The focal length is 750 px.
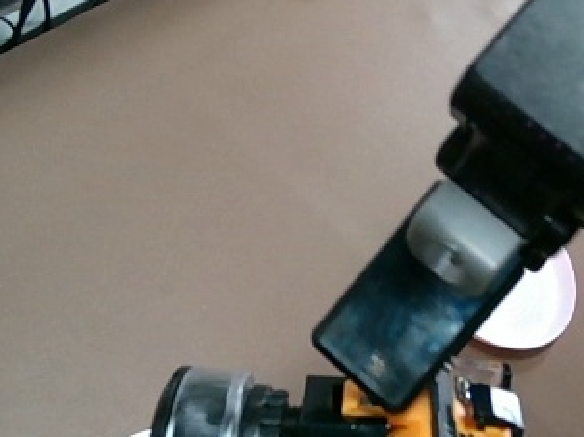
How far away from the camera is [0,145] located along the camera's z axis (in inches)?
27.90

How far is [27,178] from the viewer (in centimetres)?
70.0

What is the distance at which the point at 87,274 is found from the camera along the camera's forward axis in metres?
0.673

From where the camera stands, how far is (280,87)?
33.46 inches

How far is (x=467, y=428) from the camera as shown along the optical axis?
0.447 feet

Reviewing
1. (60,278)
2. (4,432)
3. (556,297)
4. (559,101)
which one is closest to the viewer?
(559,101)

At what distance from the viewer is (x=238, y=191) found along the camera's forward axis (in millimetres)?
763

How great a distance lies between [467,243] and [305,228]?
62.8 centimetres

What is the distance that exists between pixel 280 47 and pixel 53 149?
0.293 m

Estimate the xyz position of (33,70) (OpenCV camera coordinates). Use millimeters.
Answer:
(-248, -145, 759)

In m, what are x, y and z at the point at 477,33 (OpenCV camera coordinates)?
(0.257, -0.258, 1.011)

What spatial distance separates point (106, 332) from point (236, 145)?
24.1 centimetres

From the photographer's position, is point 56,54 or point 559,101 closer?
point 559,101

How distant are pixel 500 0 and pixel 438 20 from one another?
0.138 m

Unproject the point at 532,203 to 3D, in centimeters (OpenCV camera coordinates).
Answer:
(4.6, -0.3, 13.7)

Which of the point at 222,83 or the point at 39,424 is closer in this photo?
the point at 39,424

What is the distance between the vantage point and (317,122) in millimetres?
840

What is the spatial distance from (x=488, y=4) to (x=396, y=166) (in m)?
0.366

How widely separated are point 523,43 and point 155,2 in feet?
2.532

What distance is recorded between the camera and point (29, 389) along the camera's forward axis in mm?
612

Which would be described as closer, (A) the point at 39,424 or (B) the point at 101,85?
(A) the point at 39,424

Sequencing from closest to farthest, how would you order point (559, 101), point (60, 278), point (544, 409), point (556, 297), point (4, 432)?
point (559, 101)
point (4, 432)
point (60, 278)
point (544, 409)
point (556, 297)

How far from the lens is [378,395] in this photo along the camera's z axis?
138 mm
